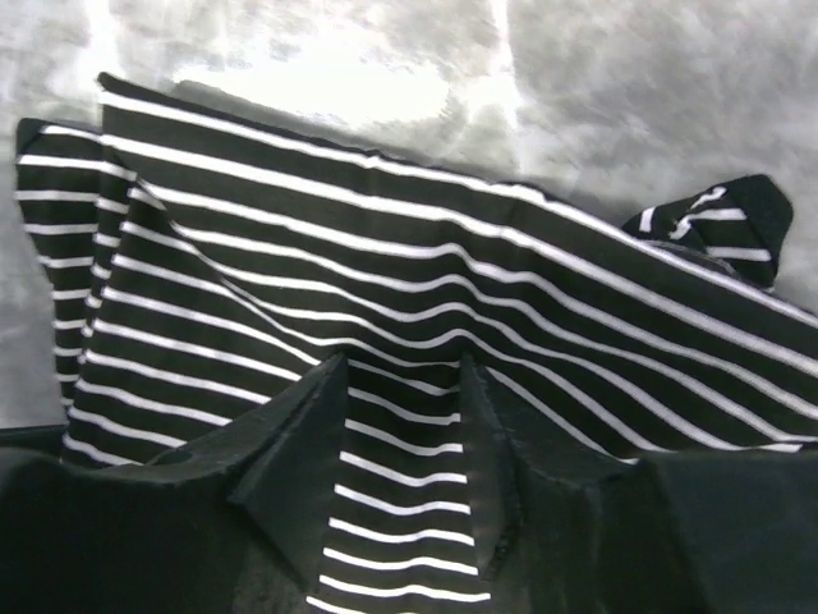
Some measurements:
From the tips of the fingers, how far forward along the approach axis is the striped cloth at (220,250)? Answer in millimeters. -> About 19 millimeters.
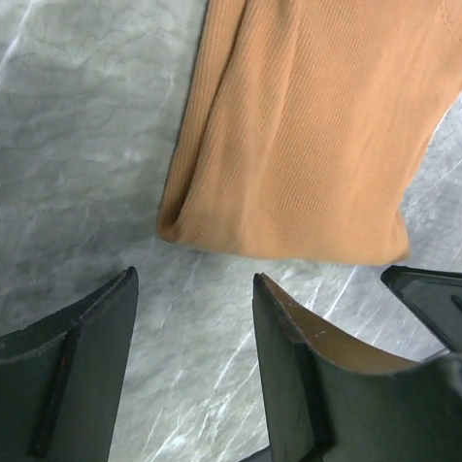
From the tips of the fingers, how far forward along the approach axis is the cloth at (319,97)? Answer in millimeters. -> About 68 millimeters.
